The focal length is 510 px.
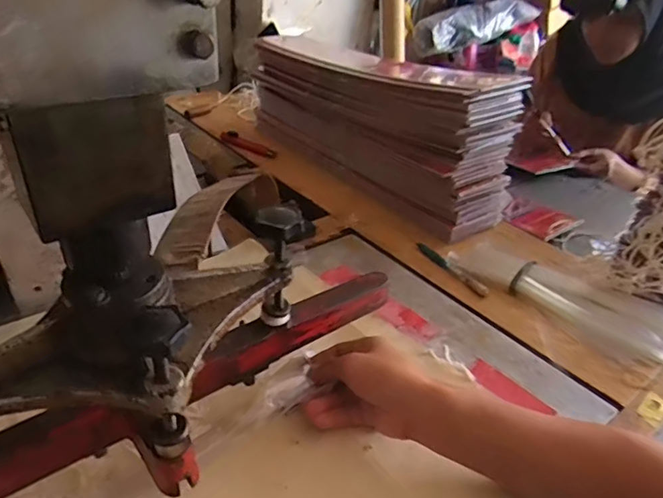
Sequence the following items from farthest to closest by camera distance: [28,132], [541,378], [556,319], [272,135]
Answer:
[272,135] > [556,319] > [541,378] > [28,132]

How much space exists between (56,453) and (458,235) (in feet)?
1.963

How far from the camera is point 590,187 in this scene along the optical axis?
1043mm

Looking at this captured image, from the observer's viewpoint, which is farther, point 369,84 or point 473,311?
point 369,84

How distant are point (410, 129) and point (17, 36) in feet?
2.066

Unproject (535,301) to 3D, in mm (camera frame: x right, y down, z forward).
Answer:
(254, 65, 636)

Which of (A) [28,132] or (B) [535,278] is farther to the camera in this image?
(B) [535,278]

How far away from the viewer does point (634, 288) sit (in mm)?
645

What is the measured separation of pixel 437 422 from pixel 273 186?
1.363ft

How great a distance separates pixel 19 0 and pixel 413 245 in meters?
0.608

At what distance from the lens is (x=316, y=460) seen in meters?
0.428

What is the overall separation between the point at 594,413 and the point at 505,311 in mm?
157

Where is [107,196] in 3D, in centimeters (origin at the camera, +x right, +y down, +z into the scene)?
(-11.5, -2.7, 26.2)

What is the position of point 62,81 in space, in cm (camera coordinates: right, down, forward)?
(-11.4, -7.1, 21.7)

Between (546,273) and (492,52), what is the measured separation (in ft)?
6.078

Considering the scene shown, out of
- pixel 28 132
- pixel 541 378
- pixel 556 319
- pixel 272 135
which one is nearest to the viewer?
pixel 28 132

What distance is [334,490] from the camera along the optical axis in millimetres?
406

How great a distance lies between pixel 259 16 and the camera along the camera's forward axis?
5.624ft

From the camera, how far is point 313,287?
62.8cm

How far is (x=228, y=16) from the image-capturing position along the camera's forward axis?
1797mm

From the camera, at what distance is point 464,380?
1.682 feet

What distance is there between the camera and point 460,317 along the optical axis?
0.604m

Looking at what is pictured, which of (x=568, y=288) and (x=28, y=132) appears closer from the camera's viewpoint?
(x=28, y=132)
